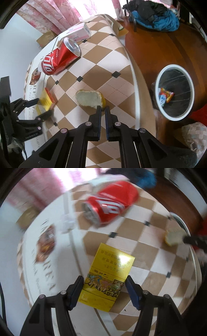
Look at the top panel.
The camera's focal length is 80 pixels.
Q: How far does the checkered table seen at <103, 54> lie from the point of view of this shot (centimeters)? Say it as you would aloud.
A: Seventeen centimetres.
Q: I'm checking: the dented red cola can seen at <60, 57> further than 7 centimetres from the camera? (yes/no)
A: Yes.
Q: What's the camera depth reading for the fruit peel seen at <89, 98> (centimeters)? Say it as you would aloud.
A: Fourteen centimetres.
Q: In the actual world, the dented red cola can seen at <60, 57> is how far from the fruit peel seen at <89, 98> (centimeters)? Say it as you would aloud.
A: Eleven centimetres.
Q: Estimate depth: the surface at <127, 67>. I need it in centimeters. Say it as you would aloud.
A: Fifteen centimetres.
